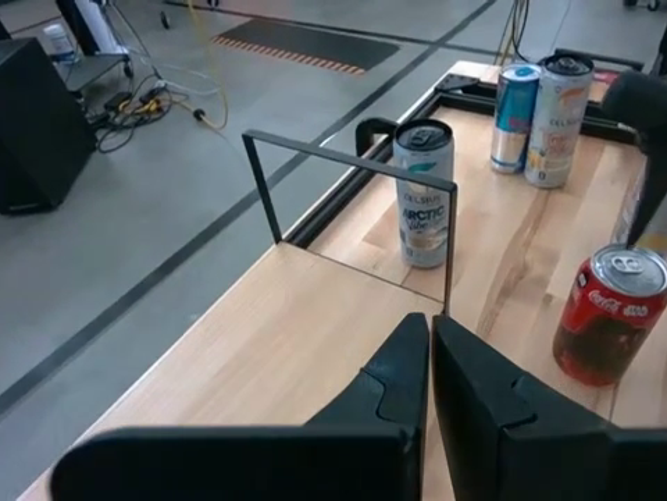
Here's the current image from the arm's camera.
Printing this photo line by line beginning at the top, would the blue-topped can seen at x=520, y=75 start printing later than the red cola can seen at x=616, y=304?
no
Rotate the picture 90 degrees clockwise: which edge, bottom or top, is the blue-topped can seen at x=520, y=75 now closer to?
bottom
